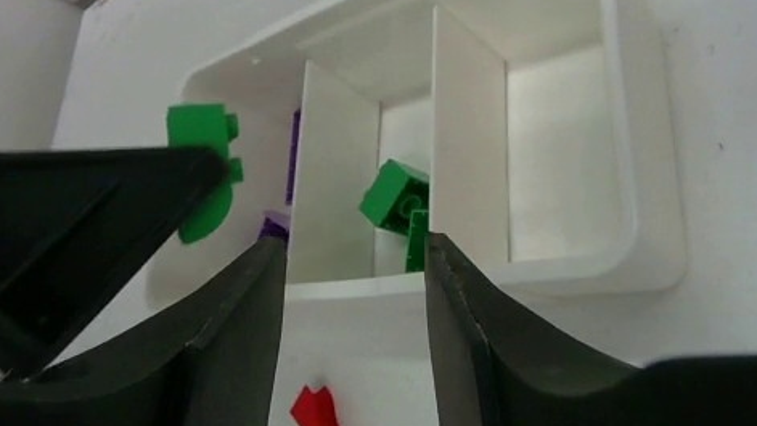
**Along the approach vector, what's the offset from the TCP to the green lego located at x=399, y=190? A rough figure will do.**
113 millimeters

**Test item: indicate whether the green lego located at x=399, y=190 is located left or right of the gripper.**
right

